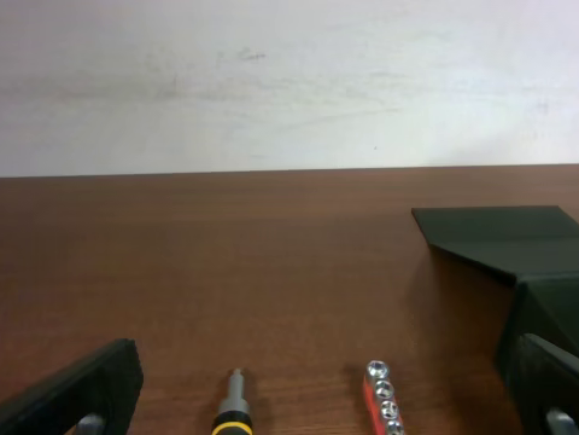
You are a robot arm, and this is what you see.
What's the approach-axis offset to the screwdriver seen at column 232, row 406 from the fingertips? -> ~9.9 cm
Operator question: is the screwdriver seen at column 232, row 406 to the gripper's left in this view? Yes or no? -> yes
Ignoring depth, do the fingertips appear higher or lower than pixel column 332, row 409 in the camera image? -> higher
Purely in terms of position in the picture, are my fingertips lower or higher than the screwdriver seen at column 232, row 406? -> higher
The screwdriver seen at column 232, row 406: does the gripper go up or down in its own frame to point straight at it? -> down
